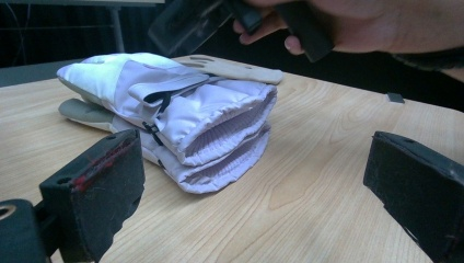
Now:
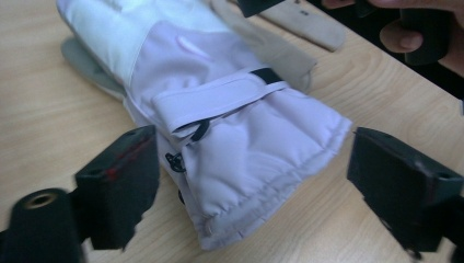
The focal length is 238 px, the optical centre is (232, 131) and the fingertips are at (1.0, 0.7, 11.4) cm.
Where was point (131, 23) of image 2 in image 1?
[111, 65]
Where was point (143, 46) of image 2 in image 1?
[121, 73]
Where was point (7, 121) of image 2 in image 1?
[13, 157]
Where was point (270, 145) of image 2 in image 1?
[216, 99]
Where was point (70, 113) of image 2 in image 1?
[67, 145]
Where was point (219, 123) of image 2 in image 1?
[178, 96]
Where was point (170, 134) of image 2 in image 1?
[142, 103]
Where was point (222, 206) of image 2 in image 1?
[185, 132]
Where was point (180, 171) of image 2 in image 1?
[153, 132]
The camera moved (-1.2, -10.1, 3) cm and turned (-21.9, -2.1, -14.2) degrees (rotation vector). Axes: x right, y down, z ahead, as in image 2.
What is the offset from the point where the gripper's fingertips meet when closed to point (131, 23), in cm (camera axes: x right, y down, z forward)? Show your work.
In image 1: (111, 65)
Lens distortion: small
Without the rotation = (111, 65) rotated by (21.9, 2.1, 14.2) degrees = (131, -84)
Shift in y = -84 − 23 = -107 px
Pixels from centre = -84 − 131 = -215 px
Depth = (focal length × move down − pixels from centre × move ahead) / shift = (238 × (-10.1) − (-215) × 3) / (-107) = (-2403.8 − (-645)) / (-107) = -1758.8 / (-107) = 16.4 cm
Right of the camera = (x − centre x) × depth / focal length = (131 − 232) × 16.4 / 238 = -7.0 cm
Down from the camera = (y − centre y) × depth / focal length = (23 − 131) × 16.4 / 238 = -7.4 cm
Offset = (right, down, depth) − fingertips = (-7.0, -7.4, 16.4) − (1.0, 0.7, 11.4) = (-8.0, -8.1, 5.0) cm
Between the fingers? no
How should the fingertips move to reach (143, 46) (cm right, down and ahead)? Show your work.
In image 1: (121, 73)
Lens distortion: small
Without the rotation = (121, 73) rotated by (21.9, 2.1, 14.2) degrees = (142, -69)
Shift in y = -69 − 46 = -115 px
Pixels from centre = -69 − 131 = -200 px
Depth = (focal length × move down − pixels from centre × move ahead) / shift = (238 × (-10.1) − (-200) × 3) / (-115) = (-2403.8 − (-600)) / (-115) = -1803.8 / (-115) = 15.7 cm
Right of the camera = (x − centre x) × depth / focal length = (143 − 232) × 15.7 / 238 = -5.9 cm
Down from the camera = (y − centre y) × depth / focal length = (46 − 131) × 15.7 / 238 = -5.6 cm
Offset = (right, down, depth) − fingertips = (-5.9, -5.6, 15.7) − (1.0, 0.7, 11.4) = (-6.9, -6.3, 4.3) cm
Between the fingers? no
